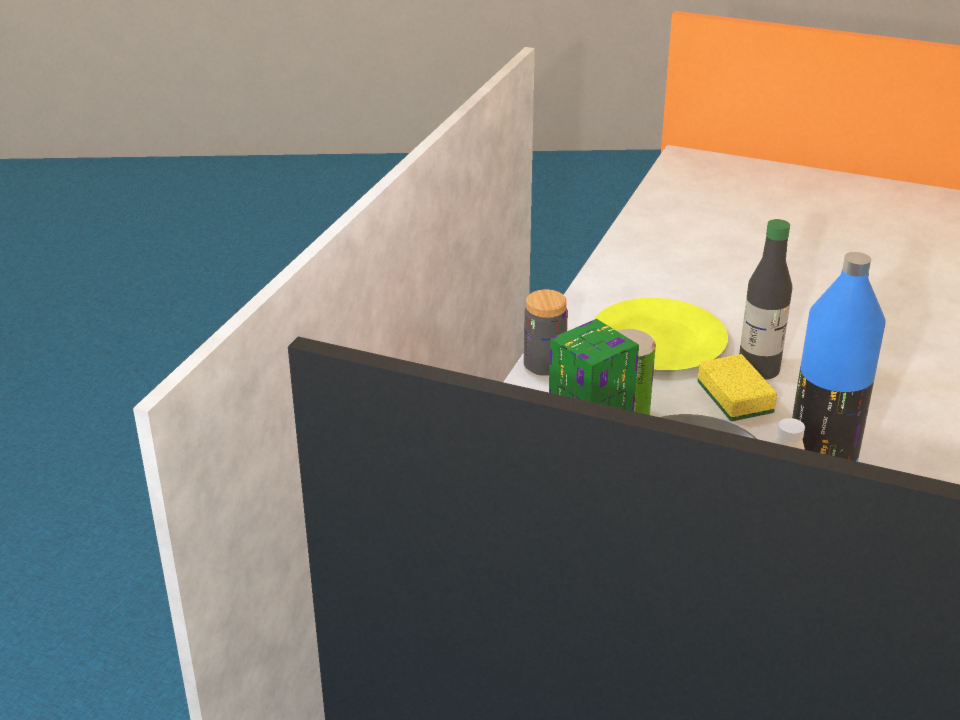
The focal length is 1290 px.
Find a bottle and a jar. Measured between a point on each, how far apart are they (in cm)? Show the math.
Bottle: pixel (840, 362), depth ≈ 150.0 cm
Jar: pixel (542, 327), depth ≈ 177.8 cm
Gap in the image plane ≈ 33.8 cm
Depth gap = 177.8 − 150.0 = 27.8 cm
Total distance = √(gap in the image plane² + depth gap²) = √(33.8² + 27.8²) = 43.8 cm
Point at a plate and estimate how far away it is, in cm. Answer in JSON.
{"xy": [671, 330], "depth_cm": 192.2}
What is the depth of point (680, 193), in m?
2.320
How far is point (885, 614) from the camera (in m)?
1.093
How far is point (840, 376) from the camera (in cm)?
151.0
